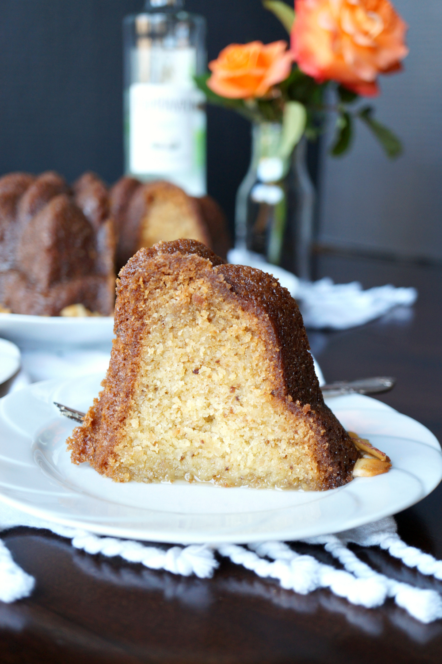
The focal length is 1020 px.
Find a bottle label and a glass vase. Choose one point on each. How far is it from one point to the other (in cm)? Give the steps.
Bottle label: at (165, 129), depth ≈ 83.5 cm
Glass vase: at (276, 203), depth ≈ 78.4 cm
Offset across the image ≈ 11.1 cm
Depth offset = 83.5 - 78.4 = 5.1 cm
Straight-line distance = √(offset across the image² + depth offset²) = √(11.1² + 5.1²) = 12.2 cm
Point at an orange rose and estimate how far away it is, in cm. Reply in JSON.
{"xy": [249, 69], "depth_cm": 72.7}
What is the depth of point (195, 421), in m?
0.439
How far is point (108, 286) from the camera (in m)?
0.640
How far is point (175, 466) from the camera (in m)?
0.438
